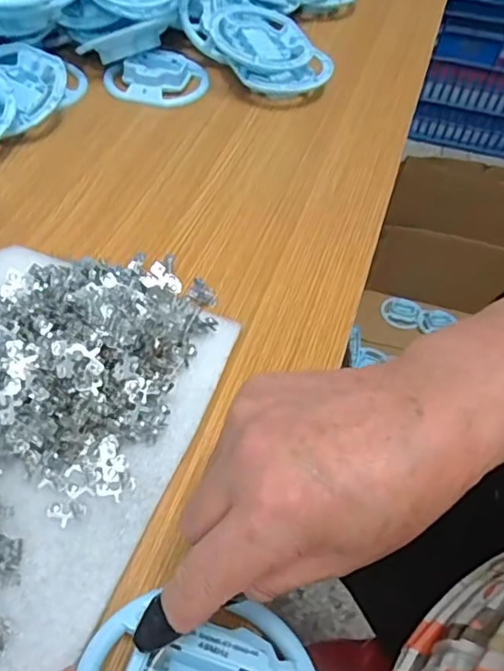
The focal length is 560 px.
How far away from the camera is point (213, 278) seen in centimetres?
41.8

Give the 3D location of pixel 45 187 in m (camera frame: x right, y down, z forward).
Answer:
(-0.175, -0.124, 0.477)

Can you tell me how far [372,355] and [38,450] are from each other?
3.821ft

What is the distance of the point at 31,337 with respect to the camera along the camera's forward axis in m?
0.298

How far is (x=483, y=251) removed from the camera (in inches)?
54.75

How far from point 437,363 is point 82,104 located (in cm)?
47.1

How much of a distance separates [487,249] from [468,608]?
45.32 inches

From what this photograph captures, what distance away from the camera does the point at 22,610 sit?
0.791 feet

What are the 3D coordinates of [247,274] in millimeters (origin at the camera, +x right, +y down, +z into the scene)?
(-4, -43, 425)

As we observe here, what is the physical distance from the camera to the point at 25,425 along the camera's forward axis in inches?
11.46

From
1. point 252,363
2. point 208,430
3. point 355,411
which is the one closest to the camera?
point 355,411

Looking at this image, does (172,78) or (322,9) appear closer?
(172,78)

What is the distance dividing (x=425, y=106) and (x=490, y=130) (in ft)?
0.732

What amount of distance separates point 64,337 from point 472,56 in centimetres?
177.0

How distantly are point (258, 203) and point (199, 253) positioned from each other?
8.7 cm

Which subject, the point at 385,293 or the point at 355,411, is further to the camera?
the point at 385,293

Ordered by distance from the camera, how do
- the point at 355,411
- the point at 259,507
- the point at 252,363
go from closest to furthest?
the point at 259,507 < the point at 355,411 < the point at 252,363

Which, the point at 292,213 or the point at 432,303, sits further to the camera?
the point at 432,303

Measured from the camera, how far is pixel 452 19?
1.645m

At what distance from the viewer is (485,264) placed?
1413mm

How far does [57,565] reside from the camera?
257 millimetres

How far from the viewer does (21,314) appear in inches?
12.43

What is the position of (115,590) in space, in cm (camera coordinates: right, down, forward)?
(-6.6, 12.3, 25.6)
